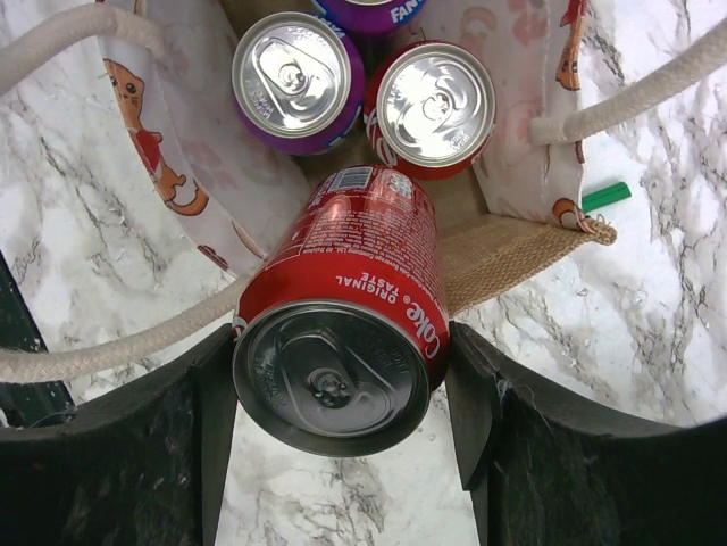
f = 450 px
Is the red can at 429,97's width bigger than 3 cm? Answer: Yes
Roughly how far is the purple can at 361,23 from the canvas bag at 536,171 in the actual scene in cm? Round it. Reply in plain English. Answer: I get 11 cm.
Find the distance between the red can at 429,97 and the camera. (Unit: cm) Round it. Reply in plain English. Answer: It's 20 cm away.
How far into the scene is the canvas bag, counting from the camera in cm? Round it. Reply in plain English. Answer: Its depth is about 20 cm.
